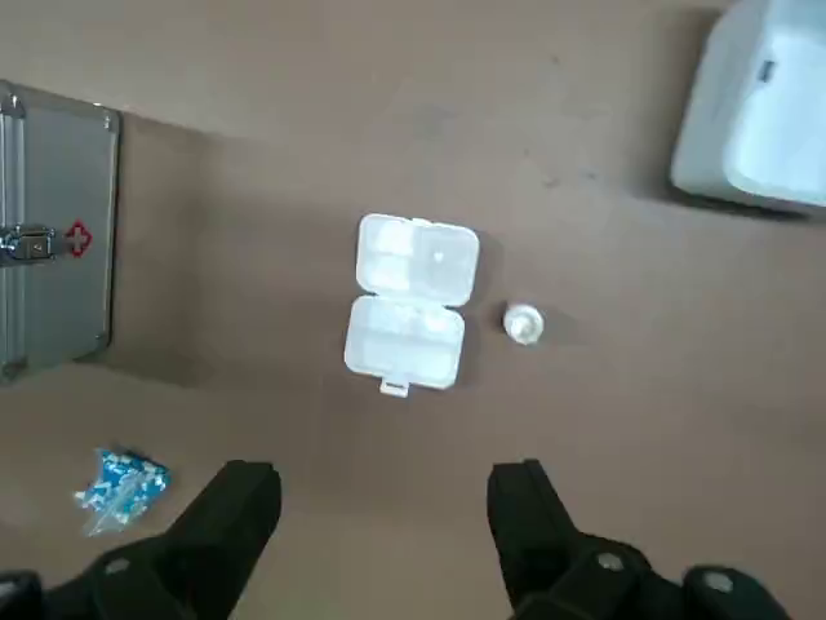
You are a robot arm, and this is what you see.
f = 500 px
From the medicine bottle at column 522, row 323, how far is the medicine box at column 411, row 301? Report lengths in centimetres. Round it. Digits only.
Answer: 11
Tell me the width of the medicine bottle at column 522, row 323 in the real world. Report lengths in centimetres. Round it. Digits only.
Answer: 4
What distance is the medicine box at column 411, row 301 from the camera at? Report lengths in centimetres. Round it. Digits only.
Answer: 48
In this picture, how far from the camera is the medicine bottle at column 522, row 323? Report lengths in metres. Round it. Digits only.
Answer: 0.43
